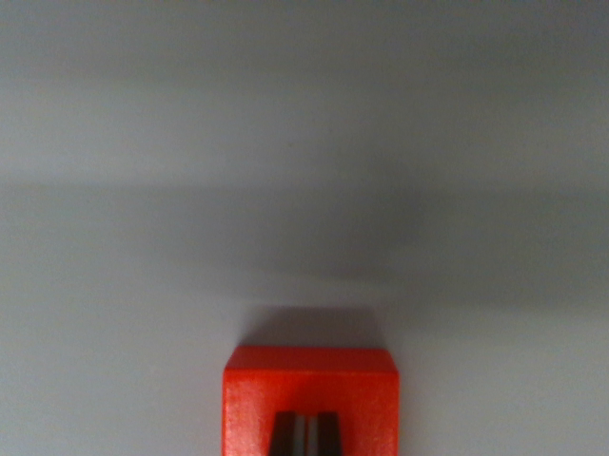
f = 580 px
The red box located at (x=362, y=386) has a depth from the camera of 145 mm.
